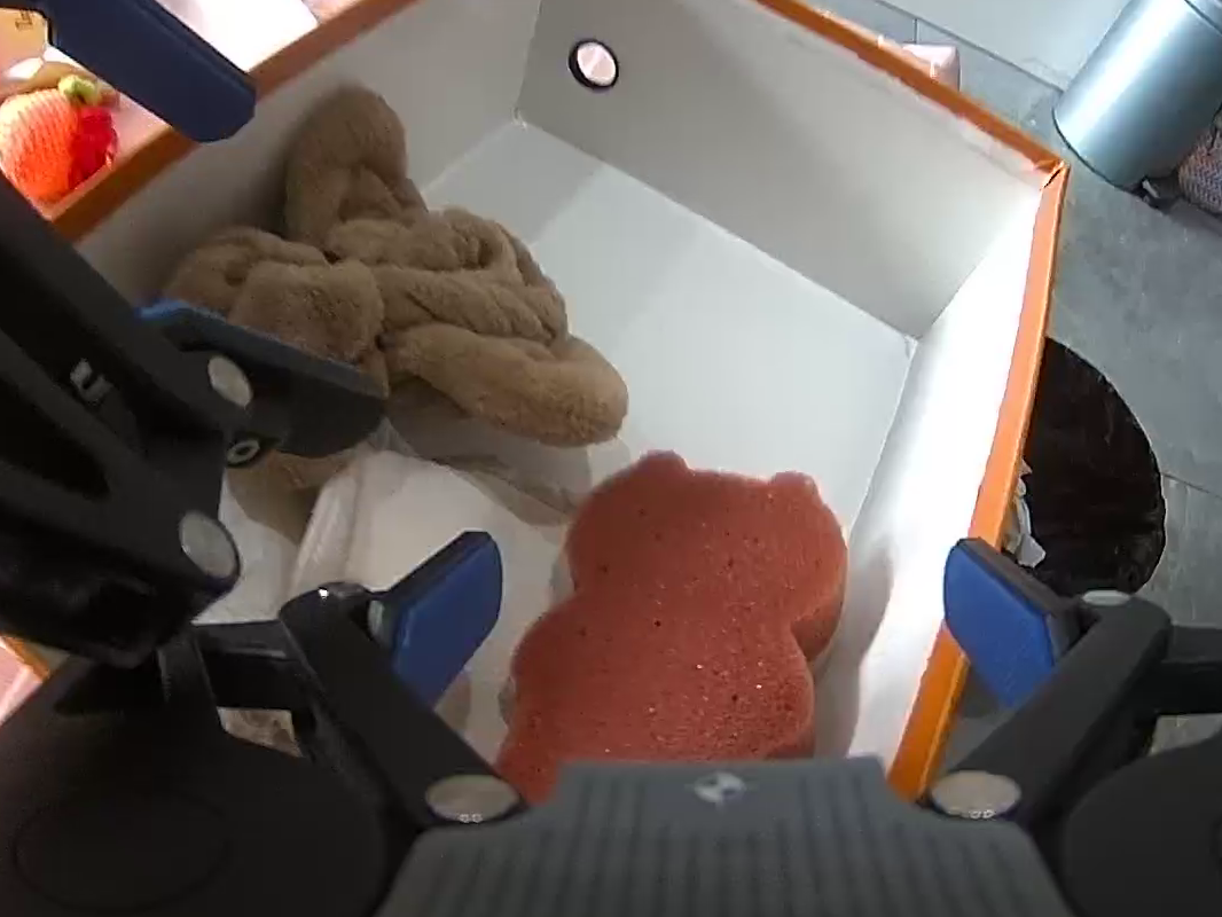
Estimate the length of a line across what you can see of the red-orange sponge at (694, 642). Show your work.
True span: about 6.7 cm
Opposite edges: (541, 616), (813, 662)
Apparent span = sqrt((813 - 541)^2 + (662 - 616)^2) = 276 px
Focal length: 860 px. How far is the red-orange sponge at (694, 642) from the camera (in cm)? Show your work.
Depth = focal length * true span / apparent span = 860 * 6.7 / 276 = 20.9 cm
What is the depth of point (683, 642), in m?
0.198
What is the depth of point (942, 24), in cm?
148.2
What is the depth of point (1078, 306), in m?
1.143
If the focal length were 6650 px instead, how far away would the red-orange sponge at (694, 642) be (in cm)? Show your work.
Depth = focal length * true span / apparent span = 6650 * 6.7 / 276 = 161.4 cm
